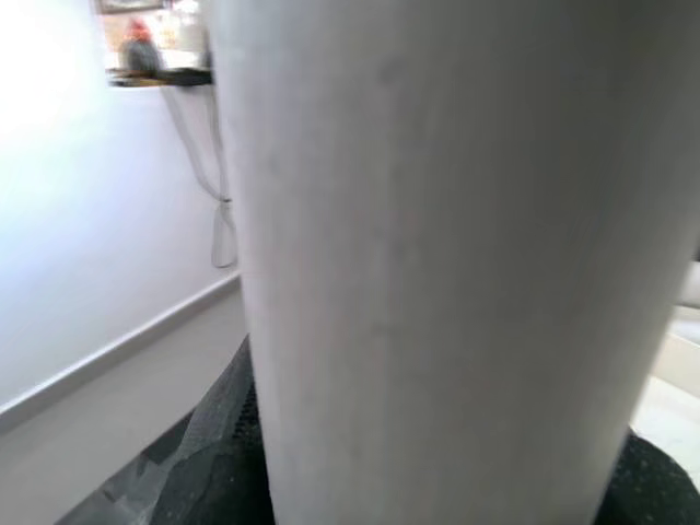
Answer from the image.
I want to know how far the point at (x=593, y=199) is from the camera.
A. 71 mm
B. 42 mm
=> B
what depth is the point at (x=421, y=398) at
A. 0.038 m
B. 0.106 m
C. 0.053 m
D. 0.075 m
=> C
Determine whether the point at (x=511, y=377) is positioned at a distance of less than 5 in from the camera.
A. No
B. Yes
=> B
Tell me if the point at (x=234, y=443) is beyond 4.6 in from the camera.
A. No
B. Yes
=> A
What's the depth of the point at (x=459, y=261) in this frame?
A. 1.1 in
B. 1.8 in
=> B
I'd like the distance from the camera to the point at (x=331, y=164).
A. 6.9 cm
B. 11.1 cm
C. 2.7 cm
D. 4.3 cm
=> D
